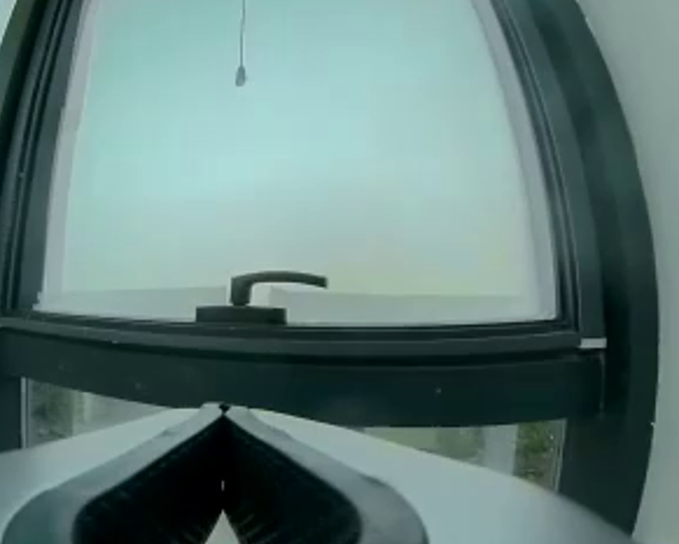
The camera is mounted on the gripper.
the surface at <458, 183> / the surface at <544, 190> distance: 11 centimetres
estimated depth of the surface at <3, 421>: 40 centimetres
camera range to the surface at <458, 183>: 47 centimetres
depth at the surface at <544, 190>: 43 centimetres
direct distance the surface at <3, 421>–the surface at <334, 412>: 56 centimetres
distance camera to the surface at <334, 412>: 39 centimetres
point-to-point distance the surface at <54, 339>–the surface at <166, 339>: 19 centimetres
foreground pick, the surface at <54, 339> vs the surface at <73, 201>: the surface at <54, 339>
